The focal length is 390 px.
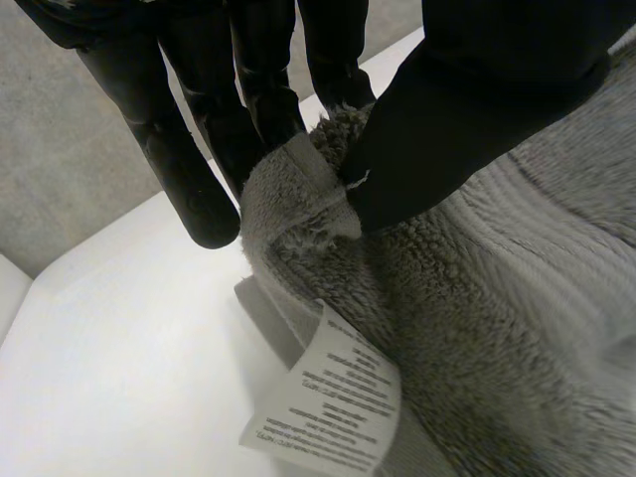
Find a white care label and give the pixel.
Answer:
(328, 407)

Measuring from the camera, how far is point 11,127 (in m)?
0.532

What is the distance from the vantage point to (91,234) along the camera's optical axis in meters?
0.622

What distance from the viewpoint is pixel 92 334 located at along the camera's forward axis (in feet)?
1.217

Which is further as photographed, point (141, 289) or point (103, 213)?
point (103, 213)

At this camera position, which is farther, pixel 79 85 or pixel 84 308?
pixel 79 85

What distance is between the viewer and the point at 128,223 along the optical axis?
588 millimetres

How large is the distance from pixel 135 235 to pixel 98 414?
0.304m

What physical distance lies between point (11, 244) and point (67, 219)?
0.086 metres

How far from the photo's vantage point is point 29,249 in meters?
0.598

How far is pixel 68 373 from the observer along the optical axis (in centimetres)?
33.7

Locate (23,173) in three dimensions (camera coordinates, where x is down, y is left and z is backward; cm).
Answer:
(-9.9, 42.6, -55.7)

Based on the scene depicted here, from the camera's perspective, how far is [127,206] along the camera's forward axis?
24.71 inches

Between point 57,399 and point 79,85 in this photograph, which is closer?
point 57,399

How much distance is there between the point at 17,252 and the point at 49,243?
4.4cm

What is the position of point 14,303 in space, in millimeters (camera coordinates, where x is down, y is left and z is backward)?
(84, 413, -524)

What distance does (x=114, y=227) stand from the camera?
0.601 meters

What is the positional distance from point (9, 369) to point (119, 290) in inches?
5.08
